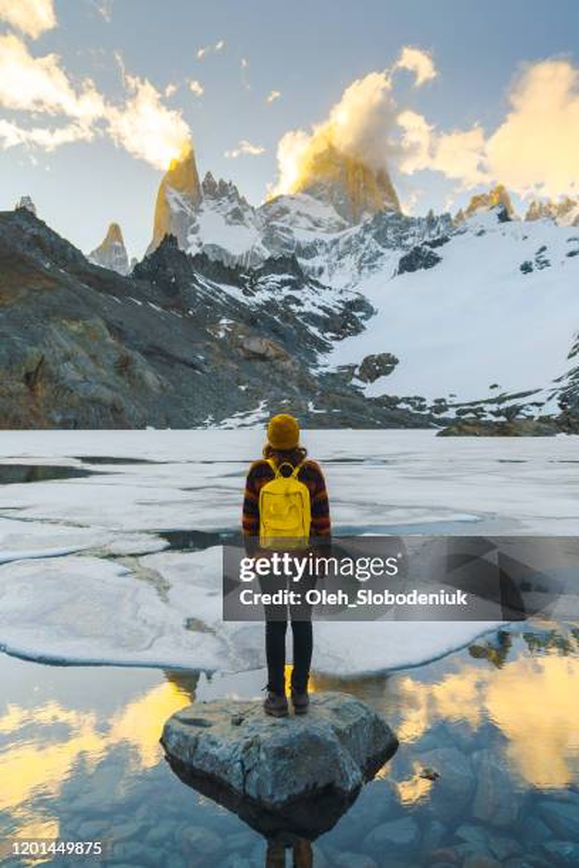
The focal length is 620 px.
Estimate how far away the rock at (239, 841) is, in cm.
381.1
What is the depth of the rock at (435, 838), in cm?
384.6
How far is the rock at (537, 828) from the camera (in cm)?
385.9
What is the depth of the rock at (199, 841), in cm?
379.5
